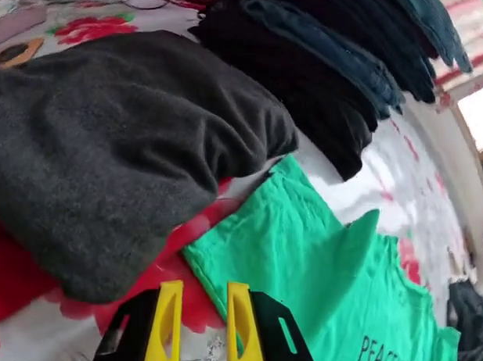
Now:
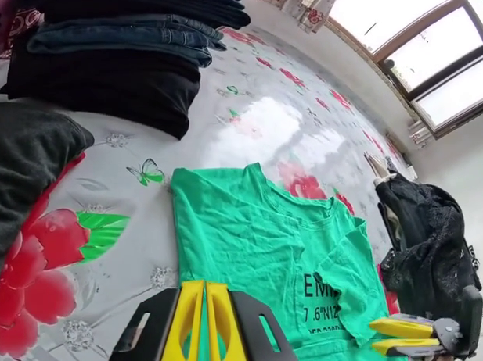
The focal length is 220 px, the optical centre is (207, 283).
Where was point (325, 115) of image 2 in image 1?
[430, 197]
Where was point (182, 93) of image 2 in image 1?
[362, 138]
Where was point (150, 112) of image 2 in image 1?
[331, 141]
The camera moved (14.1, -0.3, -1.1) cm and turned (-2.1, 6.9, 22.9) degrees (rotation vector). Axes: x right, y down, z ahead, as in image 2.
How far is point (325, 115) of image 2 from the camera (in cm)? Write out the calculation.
Match in image 1: (430, 197)
Lens distortion: too large to triangulate
Depth by eye ≈ 63.5 cm
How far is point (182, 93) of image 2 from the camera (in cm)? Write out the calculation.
Match in image 1: (362, 138)
Lens distortion: too large to triangulate
Depth by eye ≈ 26.8 cm
